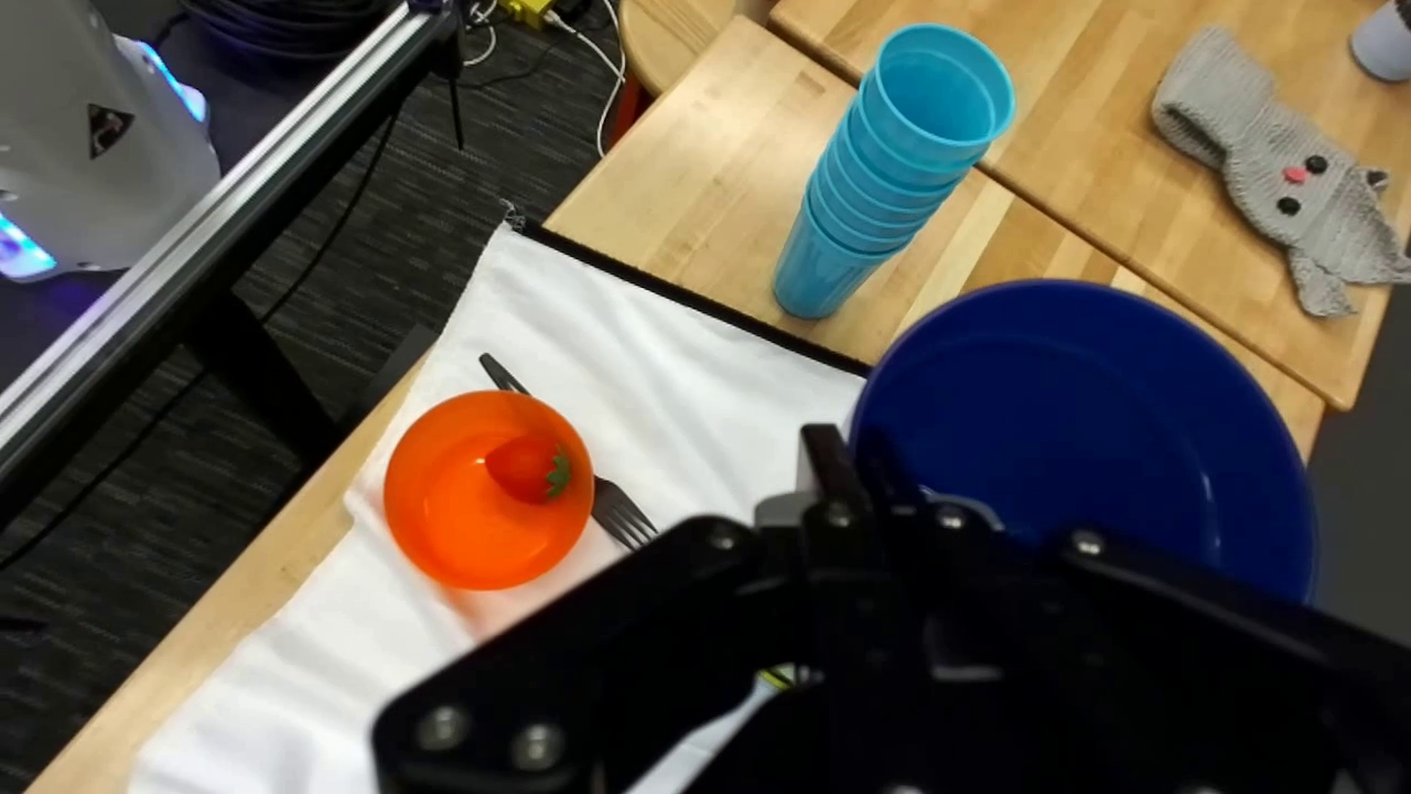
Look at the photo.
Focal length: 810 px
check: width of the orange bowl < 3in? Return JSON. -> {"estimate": false}
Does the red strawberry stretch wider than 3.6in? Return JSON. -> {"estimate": false}
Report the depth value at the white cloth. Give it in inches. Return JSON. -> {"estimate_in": 22.2}
